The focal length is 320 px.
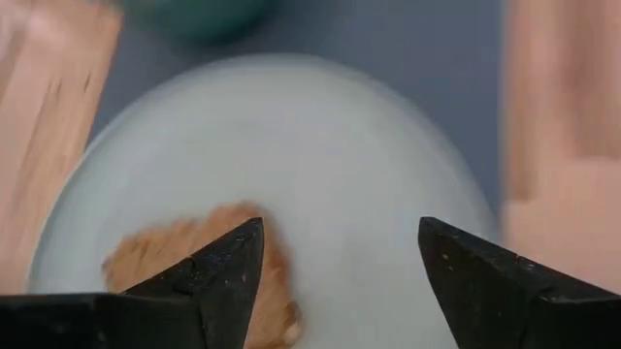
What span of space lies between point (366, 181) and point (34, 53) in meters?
0.301

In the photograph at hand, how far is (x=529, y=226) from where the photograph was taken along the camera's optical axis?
0.156 m

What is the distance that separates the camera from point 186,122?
0.201m

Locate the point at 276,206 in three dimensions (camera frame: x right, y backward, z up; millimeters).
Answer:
(-22, -181, -17)

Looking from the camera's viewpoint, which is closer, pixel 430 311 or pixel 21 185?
pixel 430 311

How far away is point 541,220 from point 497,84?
0.252 ft

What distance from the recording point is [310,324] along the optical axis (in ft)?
0.531

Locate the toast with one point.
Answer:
(223, 226)

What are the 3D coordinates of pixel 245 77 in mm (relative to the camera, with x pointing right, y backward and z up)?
(-43, -195, 63)

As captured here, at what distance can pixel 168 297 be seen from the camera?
0.185ft

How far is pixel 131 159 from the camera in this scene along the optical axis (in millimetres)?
201

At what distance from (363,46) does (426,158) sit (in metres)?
0.085

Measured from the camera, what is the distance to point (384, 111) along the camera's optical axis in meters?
0.172

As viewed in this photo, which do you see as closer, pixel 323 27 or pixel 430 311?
pixel 430 311

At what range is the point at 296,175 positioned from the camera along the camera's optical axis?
0.183m

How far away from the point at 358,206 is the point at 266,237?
0.052 meters

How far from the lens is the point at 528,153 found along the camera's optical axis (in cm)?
16.4
